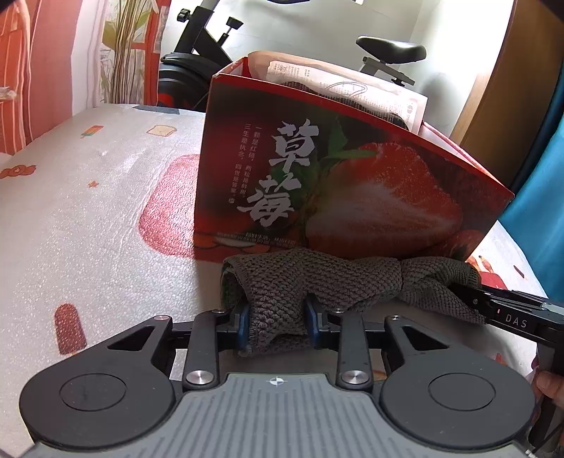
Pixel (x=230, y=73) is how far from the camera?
18.5 centimetres
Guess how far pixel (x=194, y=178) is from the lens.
27.0 centimetres
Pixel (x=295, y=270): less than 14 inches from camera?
Yes
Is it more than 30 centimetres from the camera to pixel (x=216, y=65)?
Yes
